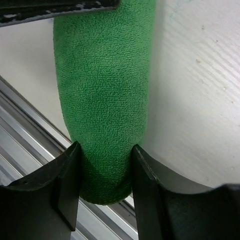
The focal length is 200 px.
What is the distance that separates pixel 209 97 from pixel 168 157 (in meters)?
0.058

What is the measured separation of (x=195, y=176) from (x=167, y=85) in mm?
78

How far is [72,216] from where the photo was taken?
9.6 cm

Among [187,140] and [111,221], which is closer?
[187,140]

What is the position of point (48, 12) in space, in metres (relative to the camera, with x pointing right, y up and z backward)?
(-0.031, 0.046, -0.083)

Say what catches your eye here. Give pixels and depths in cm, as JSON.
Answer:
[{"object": "green towel", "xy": [104, 75], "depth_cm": 12.1}, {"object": "aluminium rail", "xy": [4, 145], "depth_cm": 21.6}]

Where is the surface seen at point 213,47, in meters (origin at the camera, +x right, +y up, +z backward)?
(0.069, 0.054, -0.149)

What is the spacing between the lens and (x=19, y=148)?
21.1 centimetres

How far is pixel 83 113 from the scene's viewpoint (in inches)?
4.93

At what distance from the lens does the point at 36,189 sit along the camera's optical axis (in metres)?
0.054

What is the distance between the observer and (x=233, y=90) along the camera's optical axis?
0.149m

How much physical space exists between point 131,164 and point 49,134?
111mm

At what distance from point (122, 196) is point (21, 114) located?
5.70 inches

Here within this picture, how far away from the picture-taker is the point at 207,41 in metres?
0.150

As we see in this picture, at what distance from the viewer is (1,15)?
74 millimetres

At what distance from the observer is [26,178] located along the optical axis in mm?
77

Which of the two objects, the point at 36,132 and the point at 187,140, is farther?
the point at 36,132

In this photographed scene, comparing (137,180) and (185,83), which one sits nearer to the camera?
(137,180)
